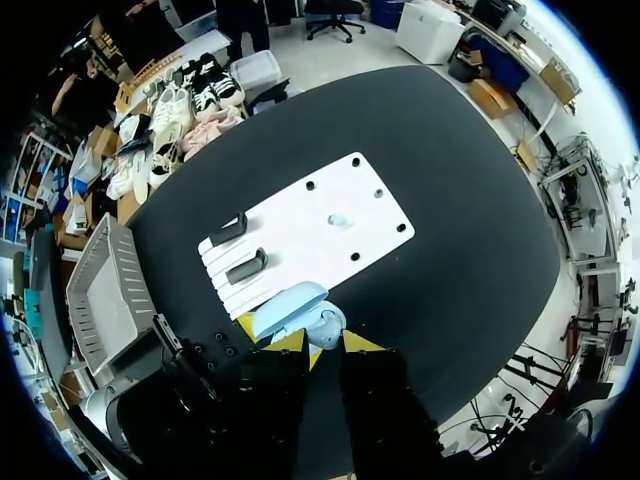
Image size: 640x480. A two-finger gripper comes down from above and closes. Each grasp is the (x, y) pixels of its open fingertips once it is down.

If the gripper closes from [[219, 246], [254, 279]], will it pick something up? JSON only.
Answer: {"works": false, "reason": "blocked"}

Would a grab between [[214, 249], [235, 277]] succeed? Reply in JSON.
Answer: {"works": false, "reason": "finger_hits_object"}

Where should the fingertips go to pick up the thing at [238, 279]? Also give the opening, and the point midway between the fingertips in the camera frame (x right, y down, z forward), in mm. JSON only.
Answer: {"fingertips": [[245, 255], [259, 281]], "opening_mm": 42, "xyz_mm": [-101, 24, 281]}

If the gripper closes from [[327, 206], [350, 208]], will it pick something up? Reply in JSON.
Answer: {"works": false, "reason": "misses"}

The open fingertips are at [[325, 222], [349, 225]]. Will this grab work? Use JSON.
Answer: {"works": true}

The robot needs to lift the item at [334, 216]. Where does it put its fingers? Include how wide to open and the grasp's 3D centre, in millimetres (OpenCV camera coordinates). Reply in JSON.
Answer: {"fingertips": [[337, 235], [338, 210]], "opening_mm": 35, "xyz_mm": [18, -38, 288]}

